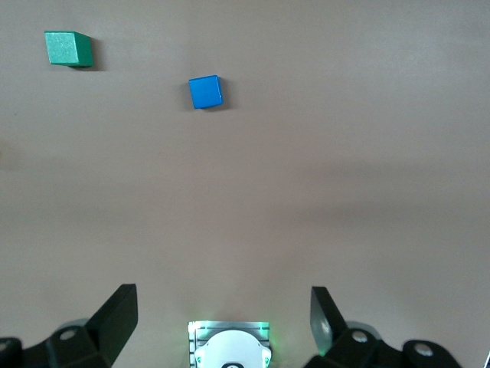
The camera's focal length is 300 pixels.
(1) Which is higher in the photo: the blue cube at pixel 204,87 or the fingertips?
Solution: the blue cube at pixel 204,87
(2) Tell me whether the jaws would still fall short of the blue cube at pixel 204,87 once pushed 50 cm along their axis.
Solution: no
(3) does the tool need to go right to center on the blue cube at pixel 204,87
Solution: no
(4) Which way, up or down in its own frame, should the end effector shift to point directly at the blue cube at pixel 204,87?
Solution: up
